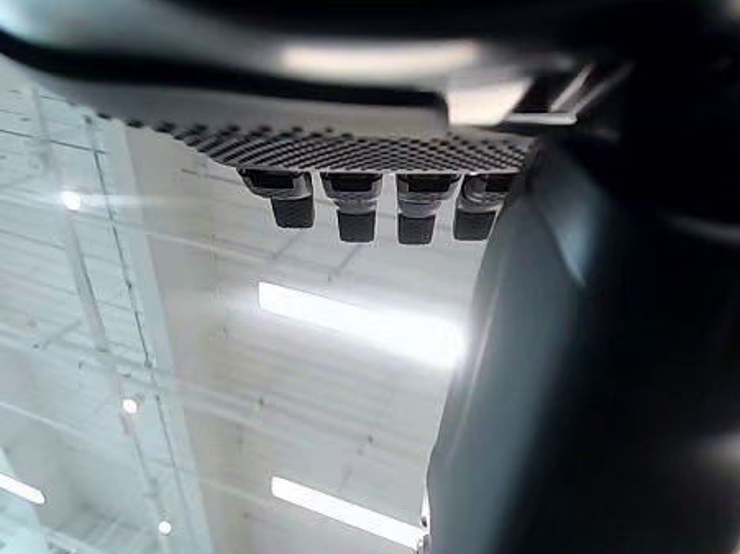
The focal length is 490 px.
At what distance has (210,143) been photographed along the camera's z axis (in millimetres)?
75

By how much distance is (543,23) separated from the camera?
0.140ft

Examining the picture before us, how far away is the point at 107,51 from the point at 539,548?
66mm

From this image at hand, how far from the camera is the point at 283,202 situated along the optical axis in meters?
0.158

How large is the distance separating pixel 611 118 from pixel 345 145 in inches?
1.46

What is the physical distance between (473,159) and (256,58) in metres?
0.038

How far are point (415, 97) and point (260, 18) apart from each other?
0.055ft

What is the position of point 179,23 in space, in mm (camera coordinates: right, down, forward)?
(-18, -23, 46)

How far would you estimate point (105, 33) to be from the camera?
1.89 inches

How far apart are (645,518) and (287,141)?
0.209 ft

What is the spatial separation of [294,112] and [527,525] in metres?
0.052

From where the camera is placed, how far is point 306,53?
1.87 inches

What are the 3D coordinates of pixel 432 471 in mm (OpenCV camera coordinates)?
(9, 28, 69)

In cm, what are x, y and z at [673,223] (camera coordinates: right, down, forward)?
(2.4, -0.4, 3.8)

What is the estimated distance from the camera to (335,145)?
0.072 m

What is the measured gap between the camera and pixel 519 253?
1.94 inches

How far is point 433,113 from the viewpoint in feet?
0.179

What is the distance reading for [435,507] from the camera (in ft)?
0.211
